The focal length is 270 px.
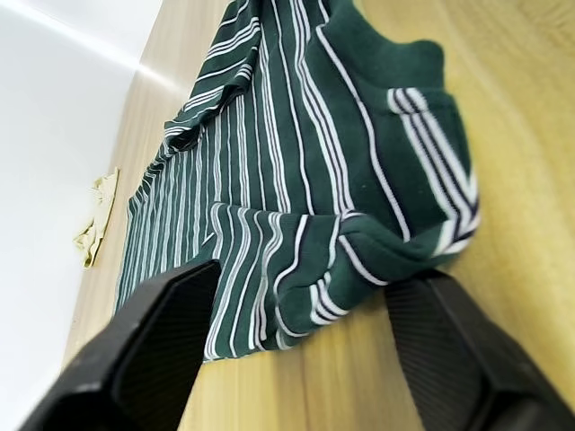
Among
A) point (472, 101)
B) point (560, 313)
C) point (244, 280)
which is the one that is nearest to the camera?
point (560, 313)

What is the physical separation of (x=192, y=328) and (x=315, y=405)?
0.069 metres

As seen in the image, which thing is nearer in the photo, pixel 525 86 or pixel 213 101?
pixel 525 86

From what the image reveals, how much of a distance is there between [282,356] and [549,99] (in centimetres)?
13.9

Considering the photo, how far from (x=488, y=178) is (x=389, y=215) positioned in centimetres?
3.2

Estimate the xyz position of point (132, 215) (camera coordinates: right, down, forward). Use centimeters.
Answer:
(-23.9, -2.7, 40.4)

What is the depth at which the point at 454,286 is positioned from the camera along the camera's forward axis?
7.3cm

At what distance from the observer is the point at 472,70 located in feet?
0.311

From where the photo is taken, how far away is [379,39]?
0.366 ft

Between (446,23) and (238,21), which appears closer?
(446,23)

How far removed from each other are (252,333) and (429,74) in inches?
5.37

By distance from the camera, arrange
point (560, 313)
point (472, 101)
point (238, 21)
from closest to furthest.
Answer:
point (560, 313) → point (472, 101) → point (238, 21)

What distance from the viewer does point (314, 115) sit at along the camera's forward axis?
0.404 ft

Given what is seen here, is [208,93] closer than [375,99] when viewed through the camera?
No

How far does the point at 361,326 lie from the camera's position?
0.105m

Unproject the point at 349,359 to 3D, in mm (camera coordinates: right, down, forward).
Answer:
(22, 50, 107)

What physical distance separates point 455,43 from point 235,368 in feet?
0.602

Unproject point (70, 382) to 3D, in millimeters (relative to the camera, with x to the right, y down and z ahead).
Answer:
(-40, 27, 49)

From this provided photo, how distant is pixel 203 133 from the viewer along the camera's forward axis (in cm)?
25.4

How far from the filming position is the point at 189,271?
0.079 metres

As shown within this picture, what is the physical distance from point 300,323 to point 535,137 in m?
0.097

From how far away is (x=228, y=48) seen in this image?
0.794 ft

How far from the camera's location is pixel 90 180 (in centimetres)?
70.4
